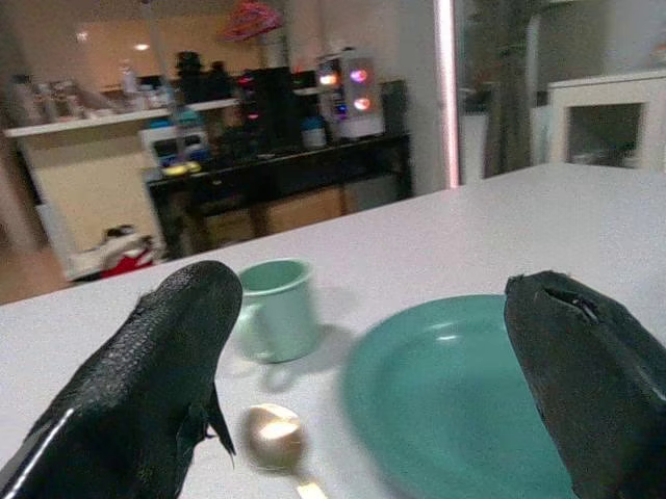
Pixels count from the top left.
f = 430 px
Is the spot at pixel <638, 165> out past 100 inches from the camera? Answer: No
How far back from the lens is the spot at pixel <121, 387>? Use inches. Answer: Measured from the camera, the spot at pixel <121, 387> is 2.4 inches away.
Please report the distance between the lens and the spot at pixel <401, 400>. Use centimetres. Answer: From the viewpoint of this photo, the spot at pixel <401, 400> is 30.2 centimetres away.
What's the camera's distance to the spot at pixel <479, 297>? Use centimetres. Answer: The distance between the lens and the spot at pixel <479, 297> is 38.0 centimetres.
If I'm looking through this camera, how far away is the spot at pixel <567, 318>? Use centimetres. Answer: The camera sees the spot at pixel <567, 318> at a depth of 7.4 centimetres.
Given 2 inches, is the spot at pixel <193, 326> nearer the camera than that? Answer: No
